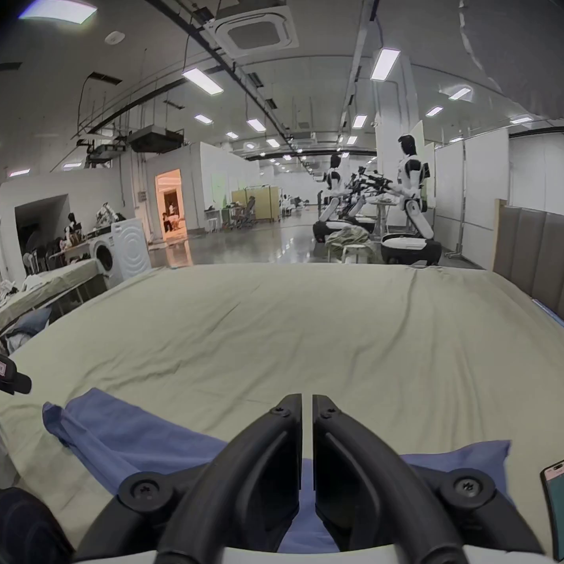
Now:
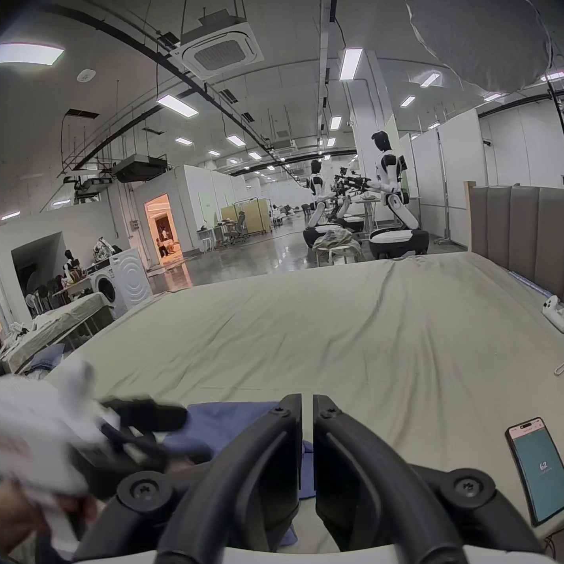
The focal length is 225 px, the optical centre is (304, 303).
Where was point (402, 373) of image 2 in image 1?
[441, 399]
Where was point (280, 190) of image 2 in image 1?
[293, 181]
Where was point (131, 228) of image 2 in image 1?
[138, 199]
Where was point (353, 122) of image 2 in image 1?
[377, 123]
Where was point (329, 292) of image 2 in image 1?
[349, 292]
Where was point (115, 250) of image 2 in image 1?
[118, 217]
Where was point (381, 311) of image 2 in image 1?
[410, 322]
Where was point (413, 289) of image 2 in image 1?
[440, 302]
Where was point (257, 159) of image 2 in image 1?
[275, 147]
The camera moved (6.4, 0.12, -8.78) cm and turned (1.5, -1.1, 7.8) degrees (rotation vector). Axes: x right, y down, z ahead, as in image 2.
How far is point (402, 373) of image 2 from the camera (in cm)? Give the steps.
In image 1: (441, 399)
Lens distortion: too large to triangulate
Depth ≈ 37.5 cm
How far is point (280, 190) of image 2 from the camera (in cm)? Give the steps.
In image 1: (293, 181)
Lens distortion: too large to triangulate
Depth ≈ 731.5 cm
